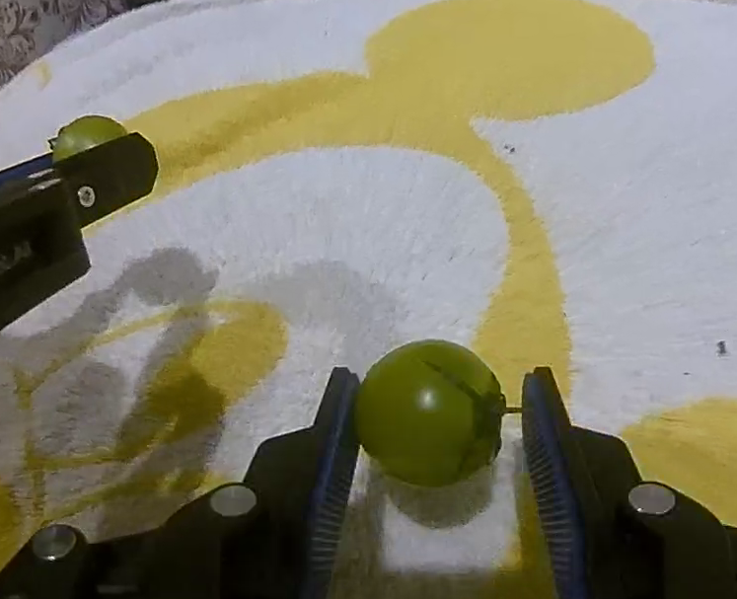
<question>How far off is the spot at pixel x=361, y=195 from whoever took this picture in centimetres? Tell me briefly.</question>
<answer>Roughly 23 cm from the viewpoint.</answer>
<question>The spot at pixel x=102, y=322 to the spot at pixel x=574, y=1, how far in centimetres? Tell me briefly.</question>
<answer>Around 29 cm.</answer>
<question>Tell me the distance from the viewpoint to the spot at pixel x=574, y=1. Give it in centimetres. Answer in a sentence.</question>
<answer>The camera is 30 cm from the spot at pixel x=574, y=1.</answer>
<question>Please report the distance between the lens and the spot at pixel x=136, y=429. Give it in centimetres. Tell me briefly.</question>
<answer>Roughly 19 cm.</answer>
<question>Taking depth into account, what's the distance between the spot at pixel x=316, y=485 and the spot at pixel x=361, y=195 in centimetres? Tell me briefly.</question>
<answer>approx 16 cm</answer>
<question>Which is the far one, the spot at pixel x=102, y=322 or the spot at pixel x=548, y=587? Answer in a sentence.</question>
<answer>The spot at pixel x=102, y=322 is deeper.</answer>
